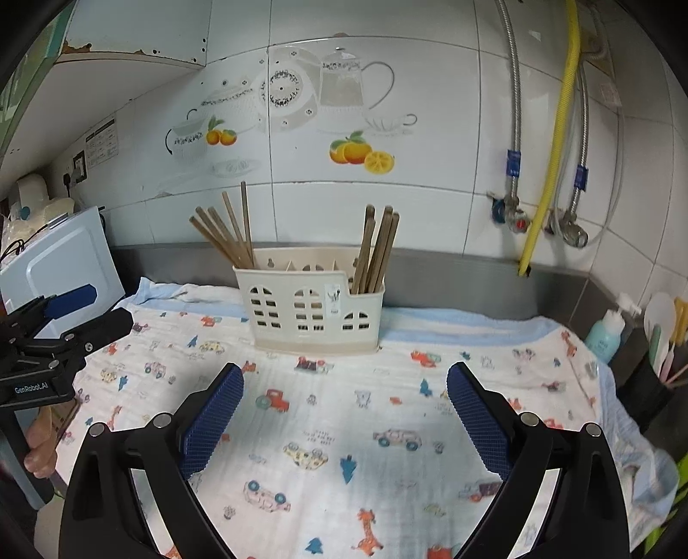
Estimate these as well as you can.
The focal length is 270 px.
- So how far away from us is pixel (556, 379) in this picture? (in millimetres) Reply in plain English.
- Seen from the camera, pixel (556, 379) lies at a depth of 307 millimetres.
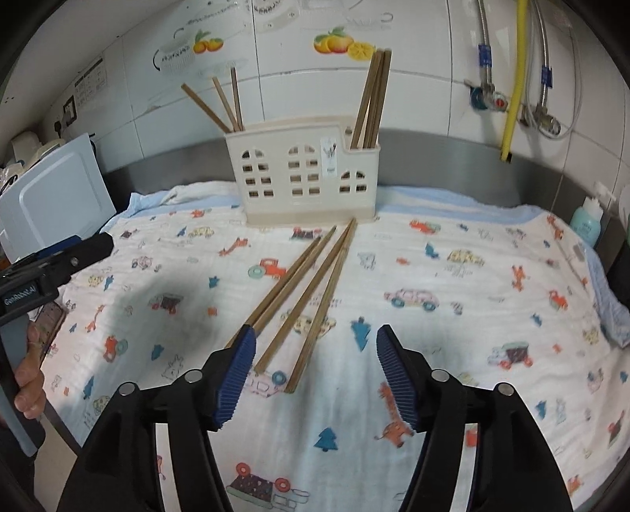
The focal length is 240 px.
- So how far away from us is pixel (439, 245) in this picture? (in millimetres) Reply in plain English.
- Seen from the camera, pixel (439, 245) lies at a depth of 289 millimetres.
